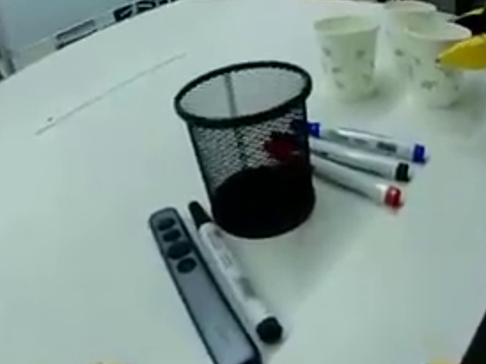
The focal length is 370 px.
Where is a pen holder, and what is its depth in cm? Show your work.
Position in the image: (236, 105)
Endpoints: (242, 64), (247, 237)
Size in the image = sqrt((247 - 242)^2 + (237 - 64)^2) = 173 px
True size: about 12.6 cm
Distance = focal length * true size / size in the image = 370 * 12.6 / 173 = 26.9 cm
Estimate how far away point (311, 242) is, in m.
0.26
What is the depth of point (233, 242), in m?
0.27
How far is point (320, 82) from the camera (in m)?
0.46
